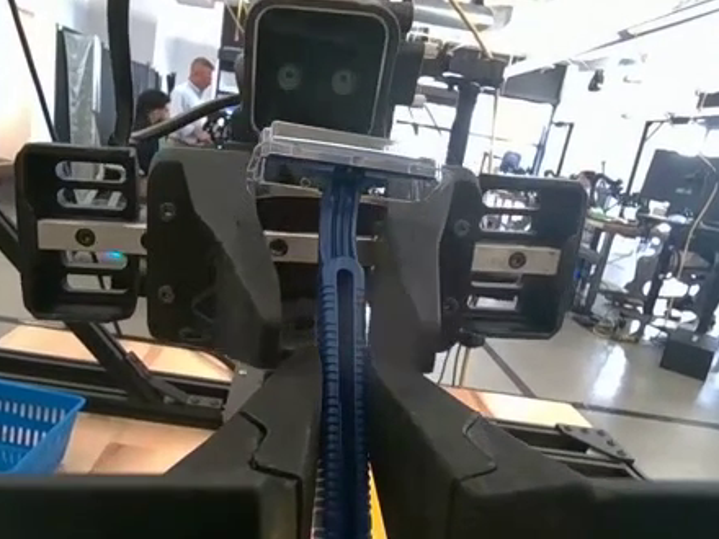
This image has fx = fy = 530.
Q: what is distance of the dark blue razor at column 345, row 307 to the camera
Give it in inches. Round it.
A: 4
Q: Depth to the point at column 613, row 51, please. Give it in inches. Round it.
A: 185
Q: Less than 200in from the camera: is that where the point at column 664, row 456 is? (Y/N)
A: Y
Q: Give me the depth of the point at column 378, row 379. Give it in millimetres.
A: 91
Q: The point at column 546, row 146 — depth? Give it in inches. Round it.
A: 190
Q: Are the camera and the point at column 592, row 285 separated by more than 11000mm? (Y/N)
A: N
